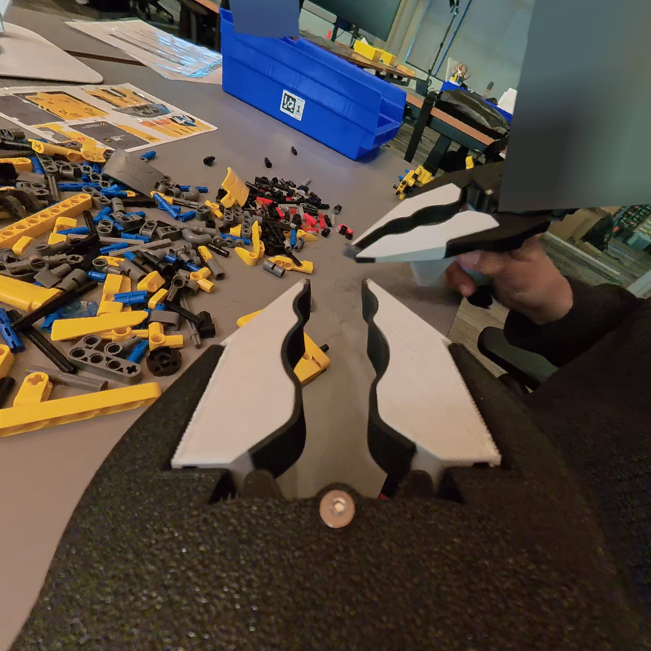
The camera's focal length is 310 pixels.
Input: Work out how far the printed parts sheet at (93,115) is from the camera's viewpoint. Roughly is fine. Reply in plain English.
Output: Approximately 0.32 m.
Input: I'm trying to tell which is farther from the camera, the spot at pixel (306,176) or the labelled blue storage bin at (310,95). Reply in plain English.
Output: I think the labelled blue storage bin at (310,95).
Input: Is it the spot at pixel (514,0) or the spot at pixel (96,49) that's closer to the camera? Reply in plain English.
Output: Going with the spot at pixel (96,49).
